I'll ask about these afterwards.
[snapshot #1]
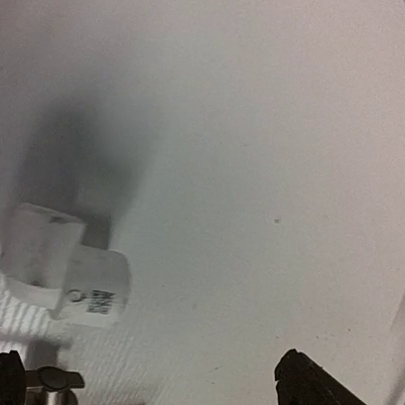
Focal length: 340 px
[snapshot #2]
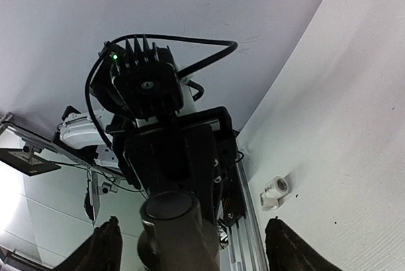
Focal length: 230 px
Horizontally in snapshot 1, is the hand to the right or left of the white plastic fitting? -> Right
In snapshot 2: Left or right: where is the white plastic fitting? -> Right
